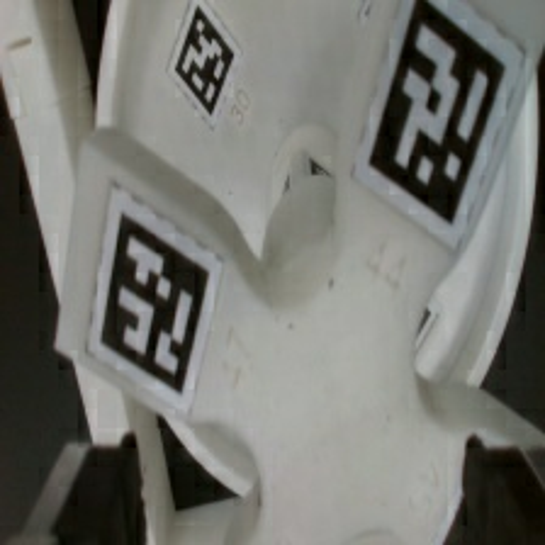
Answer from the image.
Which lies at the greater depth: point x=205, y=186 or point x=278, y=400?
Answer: point x=205, y=186
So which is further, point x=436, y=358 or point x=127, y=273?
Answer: point x=436, y=358
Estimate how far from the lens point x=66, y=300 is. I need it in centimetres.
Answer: 8.7
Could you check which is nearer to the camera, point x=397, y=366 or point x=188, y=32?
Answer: point x=397, y=366
